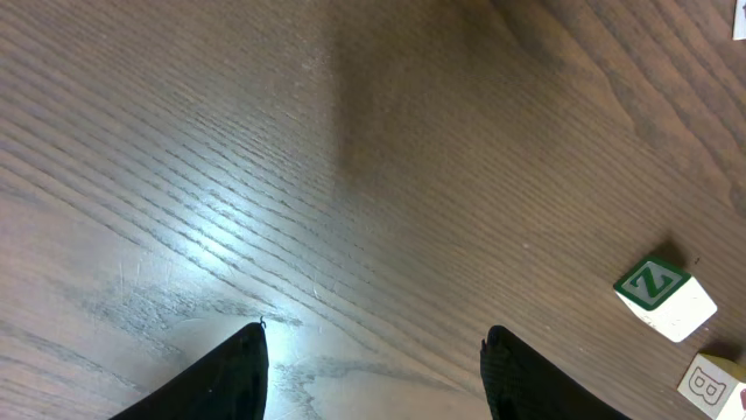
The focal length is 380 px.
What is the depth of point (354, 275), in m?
0.205
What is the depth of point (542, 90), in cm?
19.1
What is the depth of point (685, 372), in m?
0.257
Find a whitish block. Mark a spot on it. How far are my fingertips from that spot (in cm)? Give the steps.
Where the fingertips would meet: at (372, 344), depth ~ 9.5 cm
Whitish block: at (664, 295), depth ~ 20.3 cm
Forward = object depth - fingertip depth = 20.3 - 9.5 = 10.8 cm
Right of the fingertips ~ 15.8 cm
Down from the fingertips ~ 1.2 cm
Total distance = sqrt(forward**2 + right**2 + down**2) = sqrt(10.8**2 + 15.8**2 + 1.2**2) = 19.2 cm
